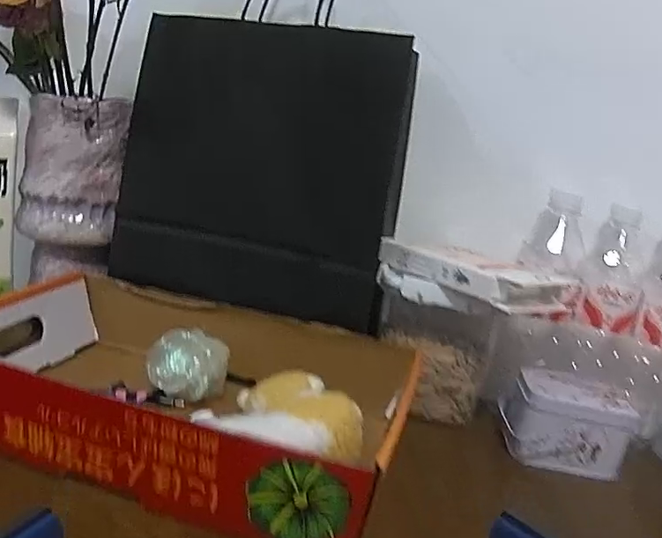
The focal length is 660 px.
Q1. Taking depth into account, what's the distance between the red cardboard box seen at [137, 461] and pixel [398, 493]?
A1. That's roughly 188 millimeters.

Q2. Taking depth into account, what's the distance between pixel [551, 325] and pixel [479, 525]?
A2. That's roughly 236 millimeters.

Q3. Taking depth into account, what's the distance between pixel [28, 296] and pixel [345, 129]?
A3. That's roughly 300 millimeters.

